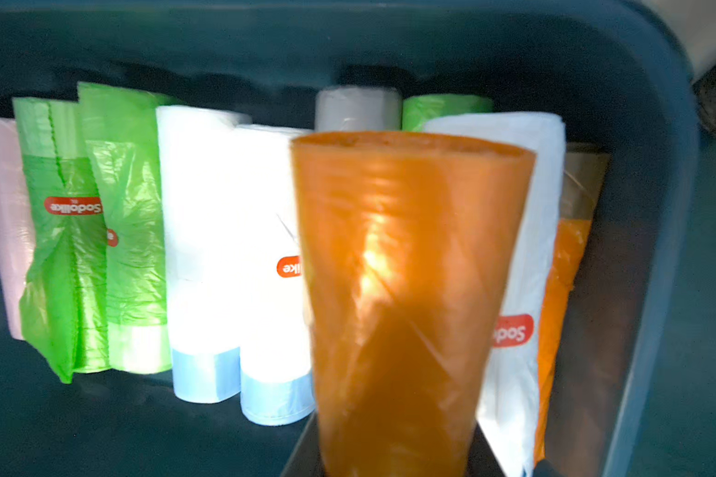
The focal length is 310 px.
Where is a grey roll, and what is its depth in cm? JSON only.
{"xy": [349, 108], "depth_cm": 13.6}
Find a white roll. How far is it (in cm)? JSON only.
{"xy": [534, 131], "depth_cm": 9.0}
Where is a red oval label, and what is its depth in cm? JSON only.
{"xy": [512, 331], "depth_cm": 9.7}
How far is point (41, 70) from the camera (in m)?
0.175
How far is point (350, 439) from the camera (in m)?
0.061
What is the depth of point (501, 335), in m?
0.097
